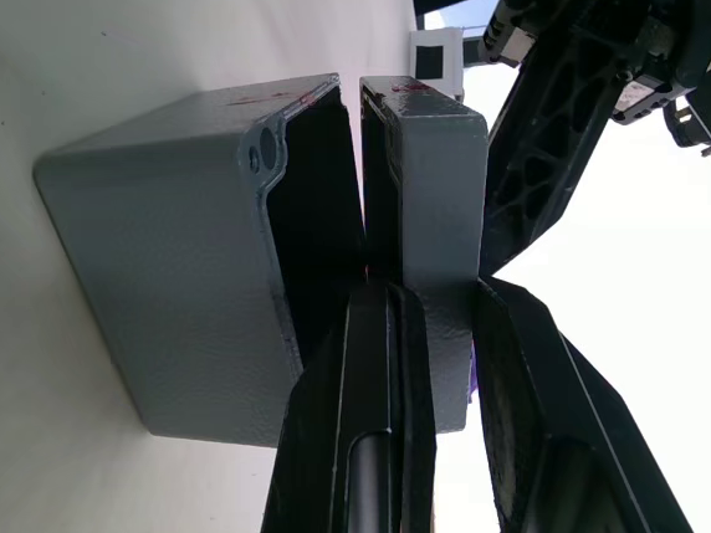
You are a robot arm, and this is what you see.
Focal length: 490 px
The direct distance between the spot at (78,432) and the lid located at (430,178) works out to 8.1 cm.
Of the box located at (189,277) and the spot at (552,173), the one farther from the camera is the spot at (552,173).
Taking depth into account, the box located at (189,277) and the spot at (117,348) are 2.3 cm apart.
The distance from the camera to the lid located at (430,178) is 8.3 cm.
